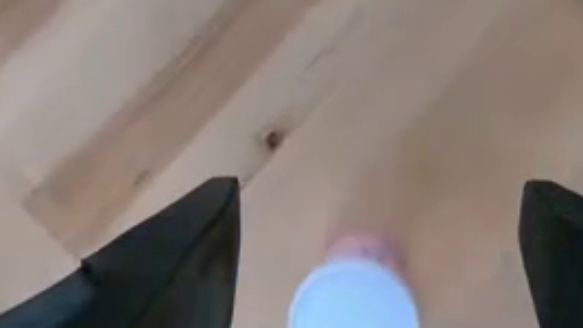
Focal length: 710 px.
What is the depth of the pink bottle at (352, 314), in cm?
14.3
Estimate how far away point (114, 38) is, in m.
0.209
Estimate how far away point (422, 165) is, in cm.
20.1
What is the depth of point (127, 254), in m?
0.077
